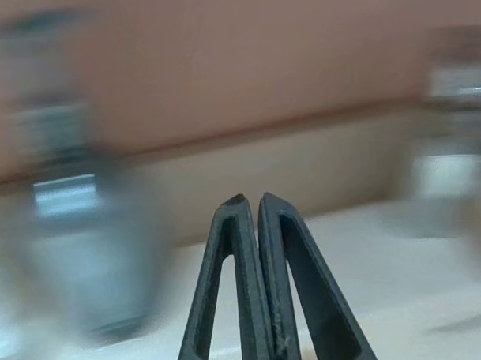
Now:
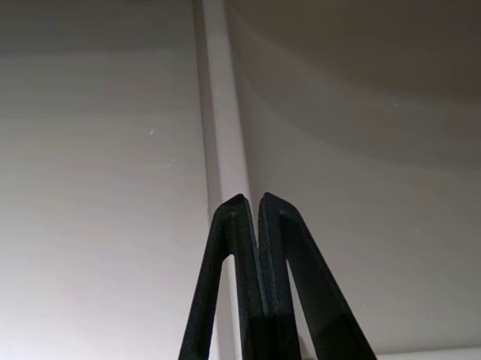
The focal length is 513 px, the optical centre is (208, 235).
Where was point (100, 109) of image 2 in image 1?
out of view
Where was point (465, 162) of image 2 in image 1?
out of view
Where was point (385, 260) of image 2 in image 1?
out of view
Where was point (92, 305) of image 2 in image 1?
out of view
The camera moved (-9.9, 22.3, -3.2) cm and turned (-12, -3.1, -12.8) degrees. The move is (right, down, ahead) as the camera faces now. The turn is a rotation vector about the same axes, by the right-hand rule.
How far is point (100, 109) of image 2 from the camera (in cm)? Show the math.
Match in image 1: out of view, so can't triangulate
Depth by eye ≈ 39.4 cm
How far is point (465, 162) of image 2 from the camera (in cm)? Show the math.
Match in image 1: out of view, so can't triangulate
Depth by eye ≈ 43.8 cm
